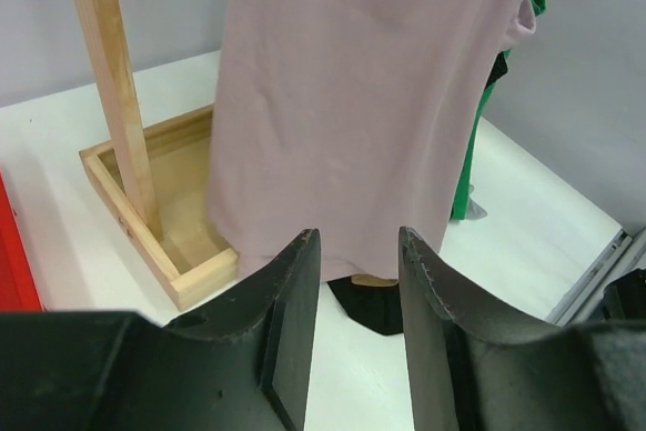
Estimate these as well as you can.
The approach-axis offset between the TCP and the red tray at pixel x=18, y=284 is 9.7 cm.
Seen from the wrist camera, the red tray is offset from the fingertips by 31.1 cm to the left.
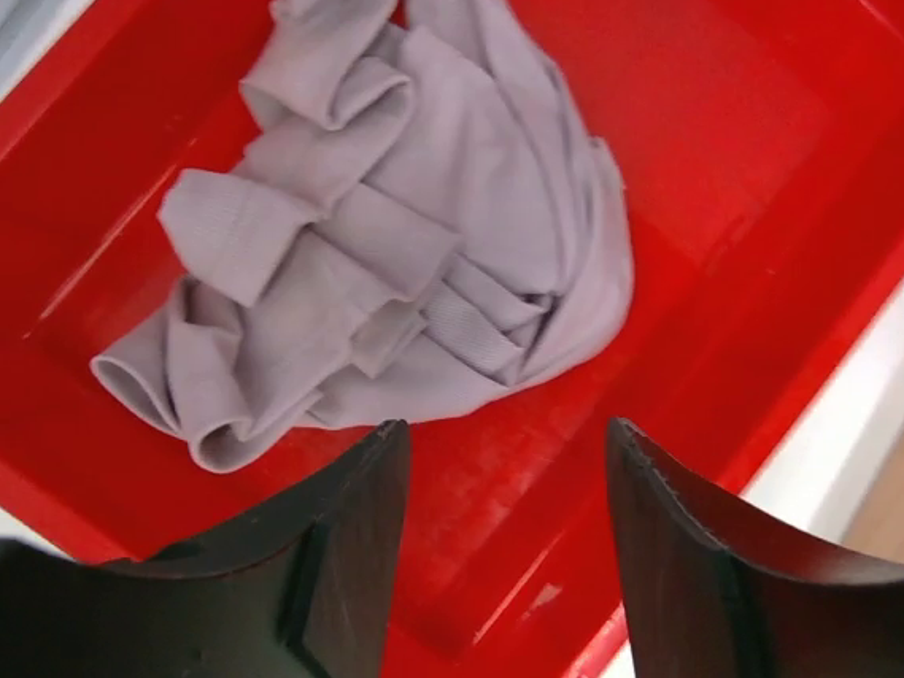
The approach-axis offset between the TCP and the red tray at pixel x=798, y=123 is 21.7 cm.
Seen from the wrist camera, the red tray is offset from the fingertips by 15.1 cm to the right.
